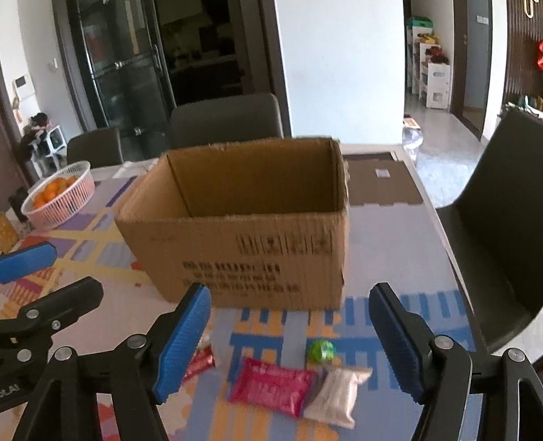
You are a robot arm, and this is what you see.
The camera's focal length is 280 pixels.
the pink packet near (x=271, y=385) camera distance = 0.230m
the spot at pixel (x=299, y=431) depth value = 0.202m
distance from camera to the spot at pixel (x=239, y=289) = 0.291m
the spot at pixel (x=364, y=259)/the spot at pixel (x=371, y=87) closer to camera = the spot at pixel (x=364, y=259)
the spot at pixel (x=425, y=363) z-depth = 0.060m
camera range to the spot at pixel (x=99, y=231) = 0.508m
